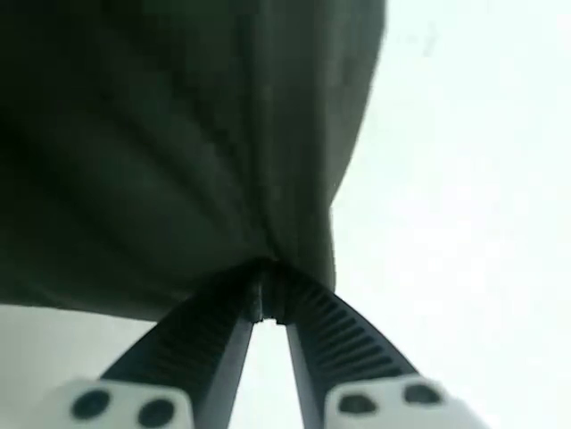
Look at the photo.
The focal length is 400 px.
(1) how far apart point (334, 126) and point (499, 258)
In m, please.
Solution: 0.068 m
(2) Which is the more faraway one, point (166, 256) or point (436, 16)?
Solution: point (166, 256)
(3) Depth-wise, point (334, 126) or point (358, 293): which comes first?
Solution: point (334, 126)
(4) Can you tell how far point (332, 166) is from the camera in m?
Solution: 0.115 m
